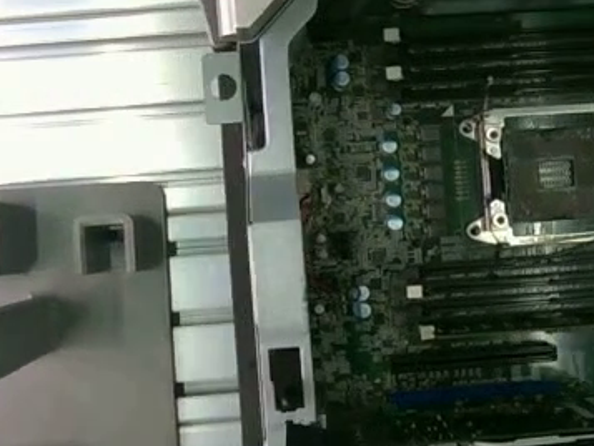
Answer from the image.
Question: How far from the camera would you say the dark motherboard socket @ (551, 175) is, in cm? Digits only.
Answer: 36.1

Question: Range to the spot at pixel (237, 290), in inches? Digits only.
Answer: 14.0

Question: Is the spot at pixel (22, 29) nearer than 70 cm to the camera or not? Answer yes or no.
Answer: Yes.

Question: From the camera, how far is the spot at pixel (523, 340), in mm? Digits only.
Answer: 361

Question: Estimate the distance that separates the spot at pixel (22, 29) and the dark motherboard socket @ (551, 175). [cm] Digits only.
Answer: 30.9

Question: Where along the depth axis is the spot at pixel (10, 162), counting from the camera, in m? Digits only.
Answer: 0.369

